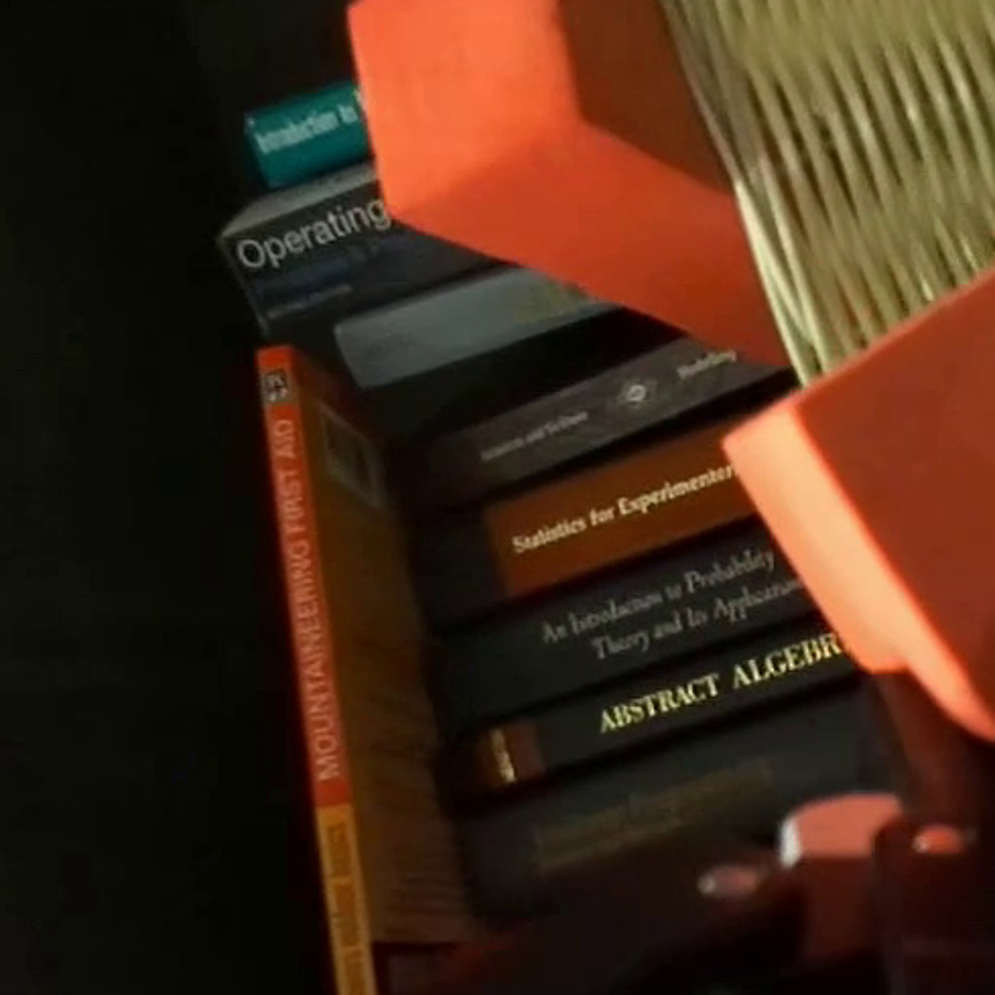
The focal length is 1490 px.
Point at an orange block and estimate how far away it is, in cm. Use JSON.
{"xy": [537, 124], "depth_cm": 21.5}
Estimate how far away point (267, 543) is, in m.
0.596
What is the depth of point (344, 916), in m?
0.383
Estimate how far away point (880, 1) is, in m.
0.251
